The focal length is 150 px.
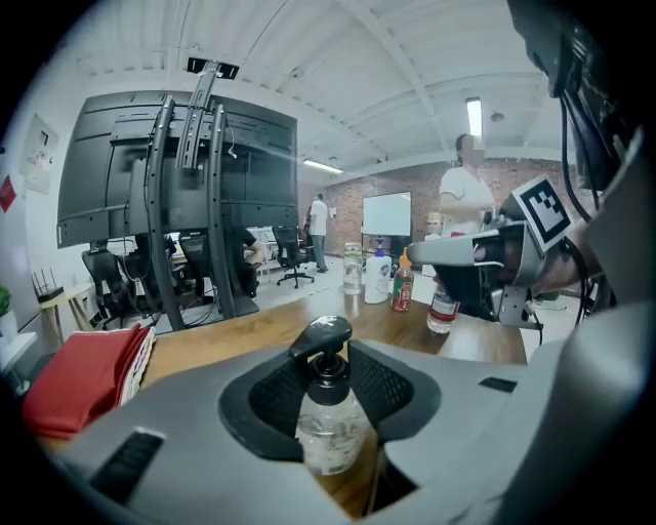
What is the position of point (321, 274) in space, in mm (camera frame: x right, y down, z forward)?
(-132, 327, 3376)

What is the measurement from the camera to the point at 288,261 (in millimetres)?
2552

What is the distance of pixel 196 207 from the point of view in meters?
0.488

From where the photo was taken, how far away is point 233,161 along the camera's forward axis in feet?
1.891

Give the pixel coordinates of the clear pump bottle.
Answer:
[328, 426]

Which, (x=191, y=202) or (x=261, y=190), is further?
(x=261, y=190)

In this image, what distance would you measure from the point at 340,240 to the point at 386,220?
1.921 m

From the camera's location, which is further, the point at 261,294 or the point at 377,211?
the point at 377,211

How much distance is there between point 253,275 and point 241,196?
1.027 metres

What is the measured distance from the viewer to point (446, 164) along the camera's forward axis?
269.1 centimetres

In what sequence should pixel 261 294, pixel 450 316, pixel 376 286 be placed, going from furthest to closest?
pixel 261 294 > pixel 376 286 > pixel 450 316

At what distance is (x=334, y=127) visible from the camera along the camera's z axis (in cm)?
234.3

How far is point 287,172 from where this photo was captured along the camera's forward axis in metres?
0.796

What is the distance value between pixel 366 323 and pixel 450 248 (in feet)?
0.924

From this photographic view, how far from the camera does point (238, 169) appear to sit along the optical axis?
1.970ft

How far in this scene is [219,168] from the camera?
1.504 feet

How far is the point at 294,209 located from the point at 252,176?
0.280m

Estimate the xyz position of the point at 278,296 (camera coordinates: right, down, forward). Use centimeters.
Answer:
(-74.2, 56.8, 224.7)
